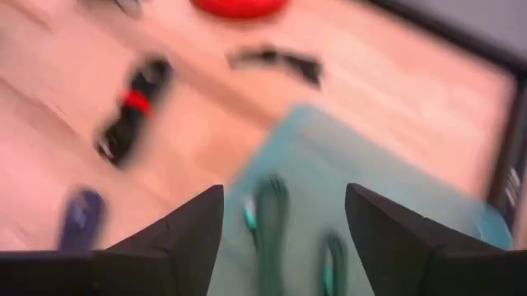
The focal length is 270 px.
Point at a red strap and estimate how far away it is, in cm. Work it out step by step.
Pixel: (136, 101)
Edge pixels: (125, 95), (150, 107)
Span in the image = sqrt((150 - 125)^2 + (107 - 95)^2) = 28 px
Real span ≈ 2.6 cm
Depth = focal length * real span / span in the image = 270 * 2.6 / 28 = 25.1 cm
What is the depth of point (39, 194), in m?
0.240
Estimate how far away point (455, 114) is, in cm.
31.3
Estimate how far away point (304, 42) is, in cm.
34.8
